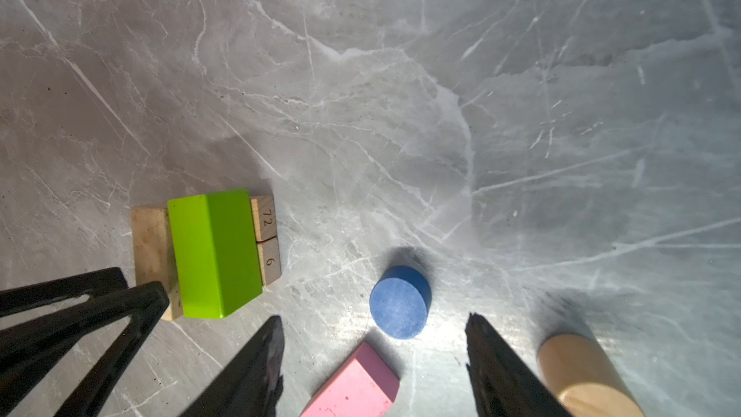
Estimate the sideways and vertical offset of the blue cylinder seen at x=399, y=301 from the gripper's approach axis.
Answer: right: 1.3 cm, down: 2.8 cm
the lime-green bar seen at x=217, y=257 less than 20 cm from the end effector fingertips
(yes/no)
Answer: yes
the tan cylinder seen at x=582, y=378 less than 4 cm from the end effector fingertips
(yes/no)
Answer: no
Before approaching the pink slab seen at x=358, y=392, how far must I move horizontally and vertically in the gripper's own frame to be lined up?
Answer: left: 0.8 cm, down: 7.9 cm
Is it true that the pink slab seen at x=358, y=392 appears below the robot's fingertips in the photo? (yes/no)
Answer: yes
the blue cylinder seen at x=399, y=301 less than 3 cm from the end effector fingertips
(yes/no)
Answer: no
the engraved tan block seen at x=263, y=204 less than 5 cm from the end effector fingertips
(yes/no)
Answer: no
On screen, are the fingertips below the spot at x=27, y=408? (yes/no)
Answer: no
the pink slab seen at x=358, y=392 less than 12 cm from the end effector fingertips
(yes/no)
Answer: yes
